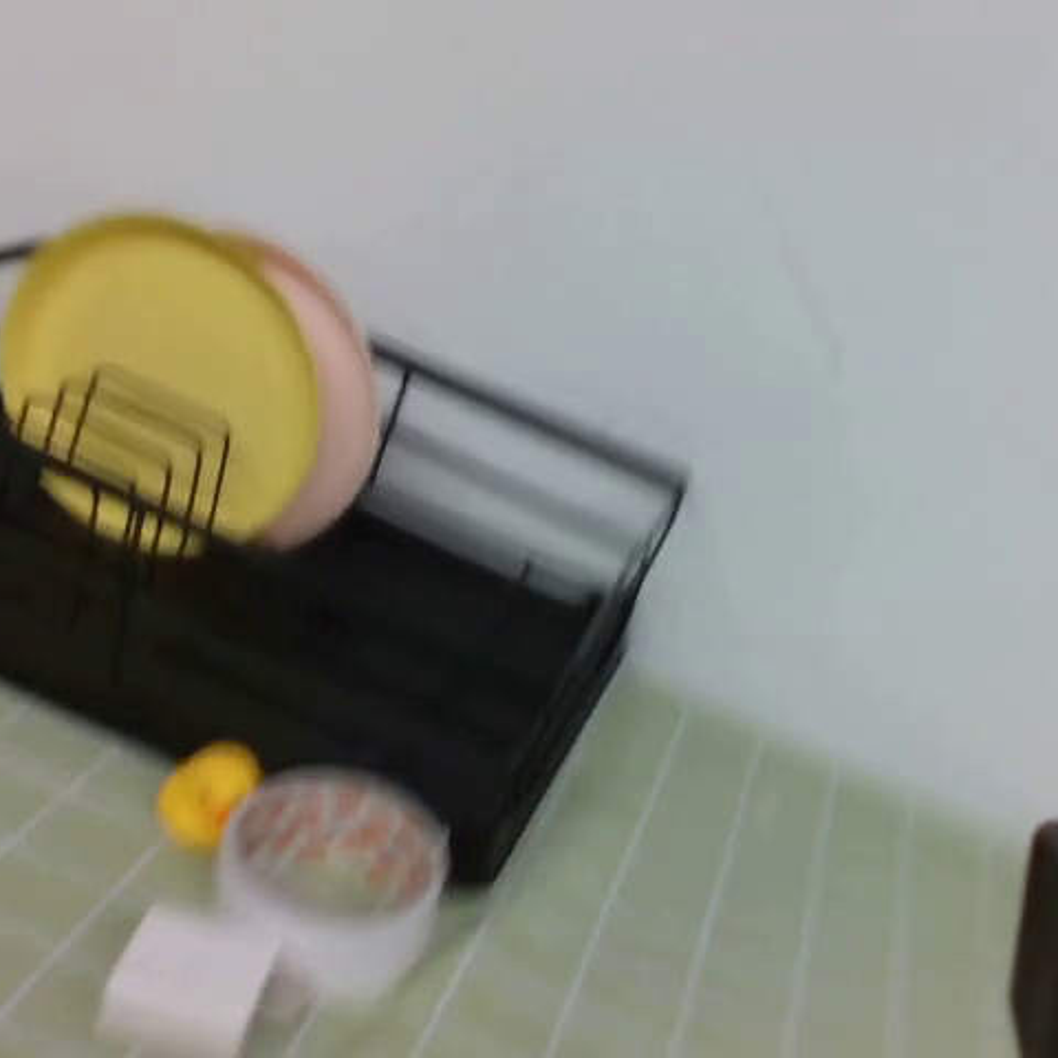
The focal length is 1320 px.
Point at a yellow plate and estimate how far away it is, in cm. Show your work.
Location: (142, 303)
Edge pixels: (20, 286), (318, 439)
Apparent size = √((318 - 20)² + (439 - 286)²) = 335 px
Actual size ≈ 18.1 cm
Distance = focal length · actual size / apparent size = 1320 · 18.1 / 335 = 71.3 cm
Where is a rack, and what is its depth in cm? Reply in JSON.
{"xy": [435, 649], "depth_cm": 68.1}
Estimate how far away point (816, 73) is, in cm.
62.7
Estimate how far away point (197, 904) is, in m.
0.509
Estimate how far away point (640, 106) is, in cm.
66.5
